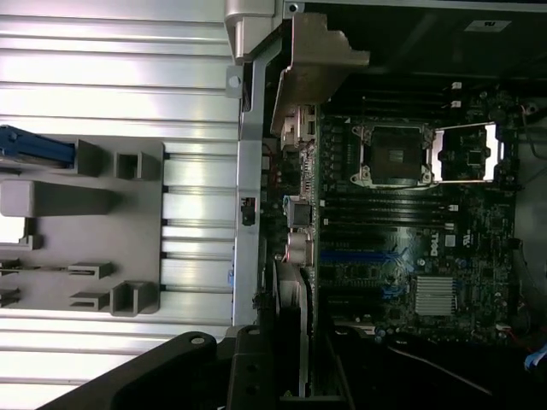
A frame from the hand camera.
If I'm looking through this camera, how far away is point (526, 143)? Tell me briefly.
15.1 inches or so.

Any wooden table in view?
no

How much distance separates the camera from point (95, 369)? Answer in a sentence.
The depth is 16.0 inches.

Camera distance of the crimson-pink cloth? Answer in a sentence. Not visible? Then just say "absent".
absent

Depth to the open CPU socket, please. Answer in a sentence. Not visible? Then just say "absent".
It's 15.0 inches away.

